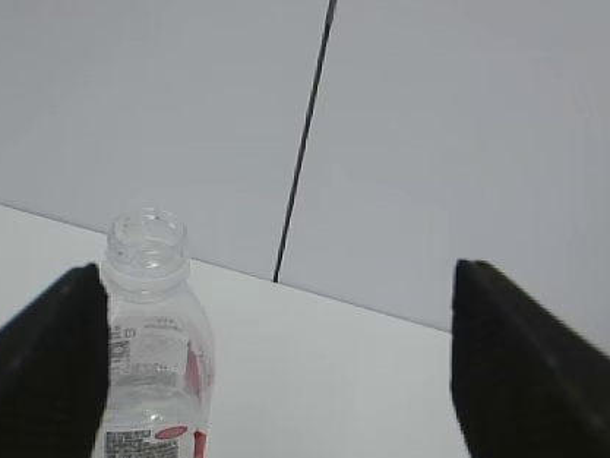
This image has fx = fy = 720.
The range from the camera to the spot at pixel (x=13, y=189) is 59cm.
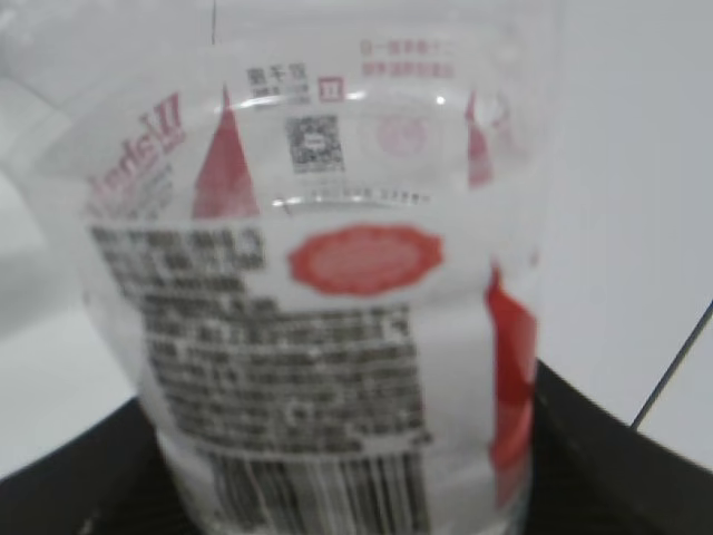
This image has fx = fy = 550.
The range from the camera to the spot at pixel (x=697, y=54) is 23cm.
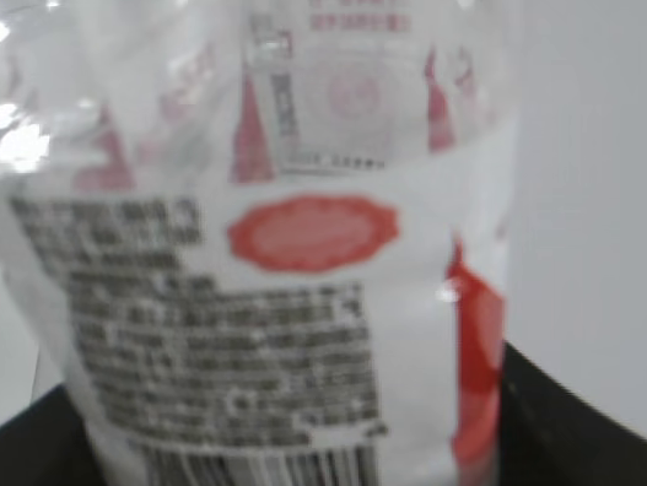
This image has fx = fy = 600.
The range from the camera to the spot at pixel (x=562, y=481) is 7cm.
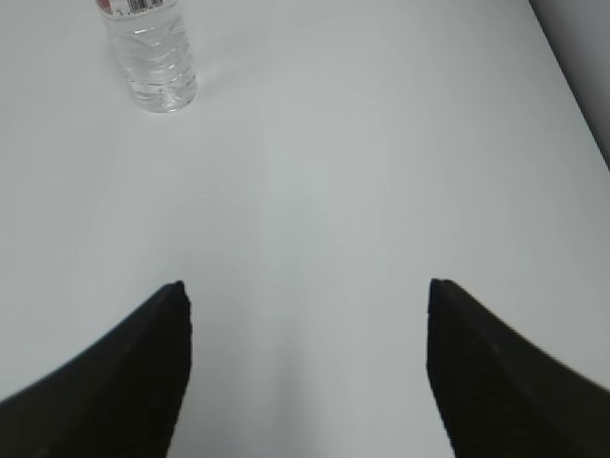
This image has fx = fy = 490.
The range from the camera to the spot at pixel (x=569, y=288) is 37cm.
